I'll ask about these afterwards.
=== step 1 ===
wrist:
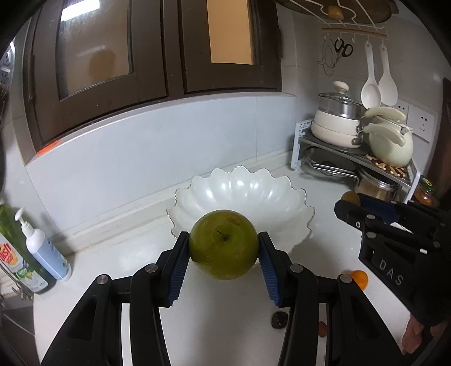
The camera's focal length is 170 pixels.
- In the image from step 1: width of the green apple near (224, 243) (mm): 43
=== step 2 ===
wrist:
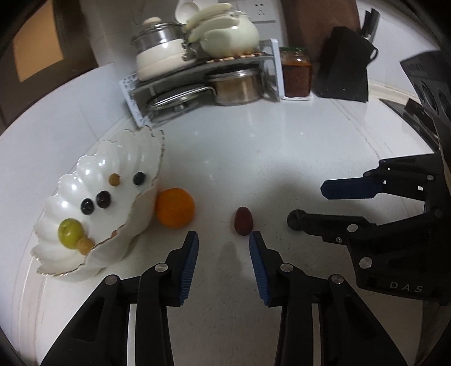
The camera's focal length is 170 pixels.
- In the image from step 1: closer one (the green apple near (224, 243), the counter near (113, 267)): green apple
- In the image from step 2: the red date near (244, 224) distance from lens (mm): 167
